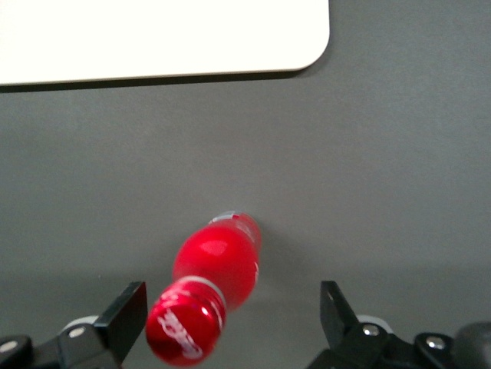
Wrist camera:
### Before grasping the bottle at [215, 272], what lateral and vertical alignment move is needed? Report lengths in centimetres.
Translate 0.7 centimetres to the left and 1.1 centimetres up.

